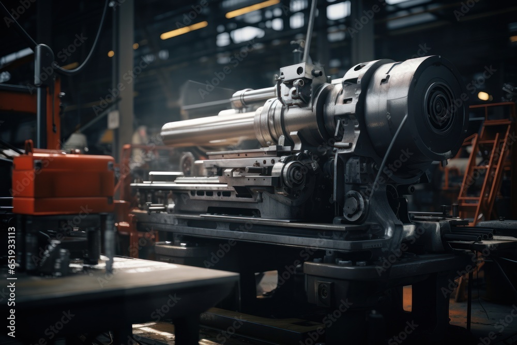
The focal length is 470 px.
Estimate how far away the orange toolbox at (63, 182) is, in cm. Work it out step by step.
Edges: (12, 177), (114, 177)
Actual size: about 36.0 cm
Size in pixels = 114 - 12 = 102 px
Depth = focal length * actual size / size in pixels = 470 * 36.0 / 102 = 165.9 cm
